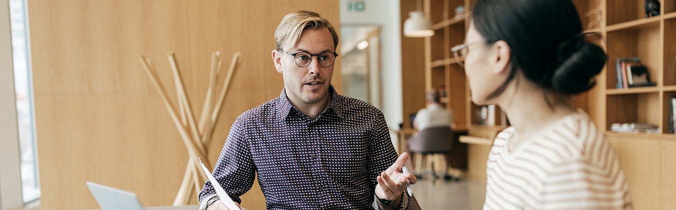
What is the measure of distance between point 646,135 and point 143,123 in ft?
13.4

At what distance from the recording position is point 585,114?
2.95ft

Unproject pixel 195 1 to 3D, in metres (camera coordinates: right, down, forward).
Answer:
(-0.87, -0.63, 2.95)

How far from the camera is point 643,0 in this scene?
4637 millimetres

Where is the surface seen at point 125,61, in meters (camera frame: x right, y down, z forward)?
(-1.27, -0.26, 2.90)

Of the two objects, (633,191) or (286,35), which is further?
(633,191)

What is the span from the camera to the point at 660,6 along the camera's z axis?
14.0ft

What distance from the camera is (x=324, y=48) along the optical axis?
1.70 m

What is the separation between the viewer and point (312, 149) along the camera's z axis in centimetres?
179

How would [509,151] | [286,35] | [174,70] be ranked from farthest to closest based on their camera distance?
[174,70] → [286,35] → [509,151]

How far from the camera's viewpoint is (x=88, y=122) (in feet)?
9.54

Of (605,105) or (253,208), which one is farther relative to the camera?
(605,105)

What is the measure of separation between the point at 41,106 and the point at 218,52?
1128 mm

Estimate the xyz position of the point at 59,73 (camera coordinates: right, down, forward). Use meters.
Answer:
(-1.63, -0.18, 2.84)

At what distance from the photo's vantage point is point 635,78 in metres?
4.48

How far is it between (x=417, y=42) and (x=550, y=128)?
7.97m

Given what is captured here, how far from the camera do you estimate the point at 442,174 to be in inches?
292

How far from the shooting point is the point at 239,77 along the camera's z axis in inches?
119

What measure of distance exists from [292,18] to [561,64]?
3.50 ft

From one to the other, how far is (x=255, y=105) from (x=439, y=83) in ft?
17.4

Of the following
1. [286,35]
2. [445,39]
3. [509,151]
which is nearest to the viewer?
[509,151]

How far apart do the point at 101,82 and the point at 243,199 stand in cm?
110
